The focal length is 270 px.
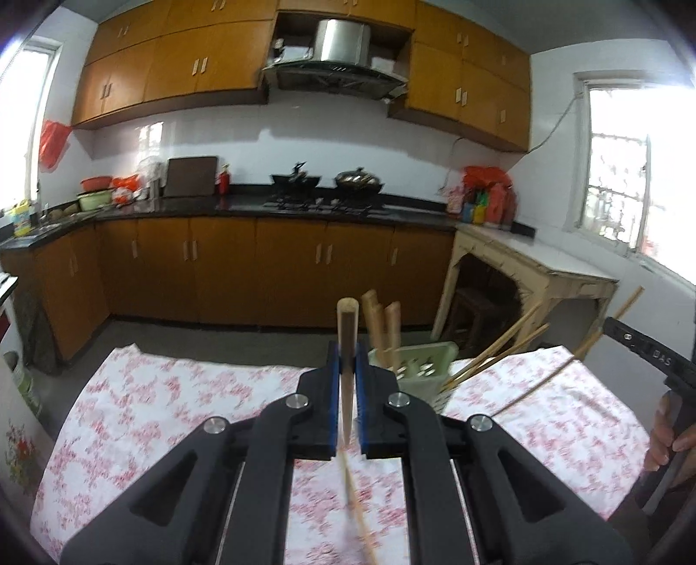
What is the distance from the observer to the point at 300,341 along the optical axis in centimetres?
158.8

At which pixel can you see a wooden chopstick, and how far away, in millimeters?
(346, 344), 111 millimeters

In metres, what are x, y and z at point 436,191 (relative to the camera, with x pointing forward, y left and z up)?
(1.993, -0.719, 0.745)

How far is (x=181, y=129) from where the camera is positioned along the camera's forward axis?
57.36 inches

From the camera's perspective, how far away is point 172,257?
129.1 cm

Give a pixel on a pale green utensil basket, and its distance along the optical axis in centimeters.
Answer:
(423, 368), 37.7 centimeters

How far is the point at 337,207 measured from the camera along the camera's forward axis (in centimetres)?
151.6

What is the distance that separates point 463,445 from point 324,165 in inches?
76.60

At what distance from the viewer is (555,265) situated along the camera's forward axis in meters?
0.84

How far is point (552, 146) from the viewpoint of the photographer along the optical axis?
1346 millimetres

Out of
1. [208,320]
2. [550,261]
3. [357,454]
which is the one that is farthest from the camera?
[208,320]

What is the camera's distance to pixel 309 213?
1358 mm

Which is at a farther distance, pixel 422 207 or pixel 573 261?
pixel 422 207

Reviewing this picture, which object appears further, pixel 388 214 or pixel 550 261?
pixel 388 214

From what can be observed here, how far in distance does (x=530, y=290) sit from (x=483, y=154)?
1611 mm

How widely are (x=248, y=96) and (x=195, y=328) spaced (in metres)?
1.54

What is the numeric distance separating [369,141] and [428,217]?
0.70m

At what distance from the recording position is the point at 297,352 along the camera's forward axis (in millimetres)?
1480

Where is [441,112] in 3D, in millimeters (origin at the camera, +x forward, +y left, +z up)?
(1400, -610, 1111)
